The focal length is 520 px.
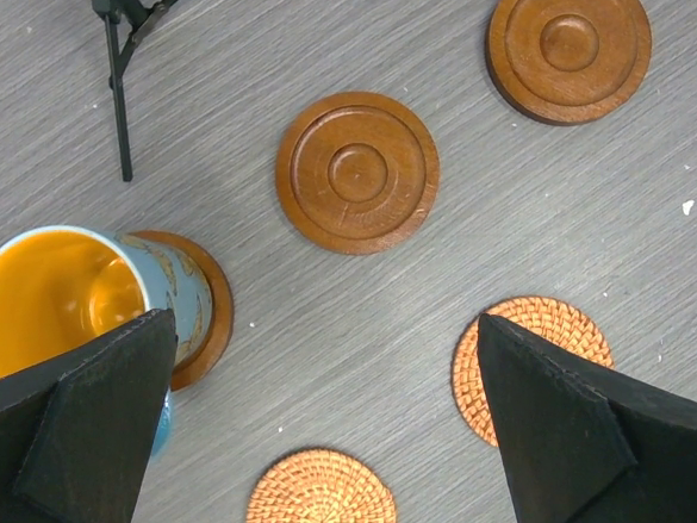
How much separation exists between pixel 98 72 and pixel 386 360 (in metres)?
0.28

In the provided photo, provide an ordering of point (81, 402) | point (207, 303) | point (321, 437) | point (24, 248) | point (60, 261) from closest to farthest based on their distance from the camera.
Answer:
point (81, 402) < point (24, 248) < point (60, 261) < point (207, 303) < point (321, 437)

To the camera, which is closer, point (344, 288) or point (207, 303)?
point (207, 303)

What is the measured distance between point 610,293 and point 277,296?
227mm

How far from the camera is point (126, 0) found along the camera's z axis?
0.984 feet

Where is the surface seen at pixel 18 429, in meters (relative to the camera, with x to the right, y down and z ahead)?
(-0.049, 0.025, 0.074)

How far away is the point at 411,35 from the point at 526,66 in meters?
0.08

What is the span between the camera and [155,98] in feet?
1.15

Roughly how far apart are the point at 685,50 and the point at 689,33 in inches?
0.48

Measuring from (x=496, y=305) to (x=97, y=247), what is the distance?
0.25m

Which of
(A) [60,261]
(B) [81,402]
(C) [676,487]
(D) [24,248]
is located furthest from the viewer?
(A) [60,261]

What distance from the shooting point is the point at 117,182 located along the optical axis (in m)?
0.35

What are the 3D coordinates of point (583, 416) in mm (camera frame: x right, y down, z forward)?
(40, 26, 88)

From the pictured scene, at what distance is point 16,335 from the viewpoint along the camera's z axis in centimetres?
24.7

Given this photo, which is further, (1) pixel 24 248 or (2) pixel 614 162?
(2) pixel 614 162

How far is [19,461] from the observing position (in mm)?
75

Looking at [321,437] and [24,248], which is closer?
[24,248]

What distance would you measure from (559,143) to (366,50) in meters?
0.15

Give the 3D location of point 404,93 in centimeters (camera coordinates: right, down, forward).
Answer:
(3.8, -11.6, 35.5)

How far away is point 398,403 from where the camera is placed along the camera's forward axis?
0.35 metres

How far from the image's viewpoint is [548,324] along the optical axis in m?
0.35

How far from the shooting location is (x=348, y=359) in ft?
1.15

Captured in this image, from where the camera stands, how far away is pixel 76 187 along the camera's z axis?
13.71 inches
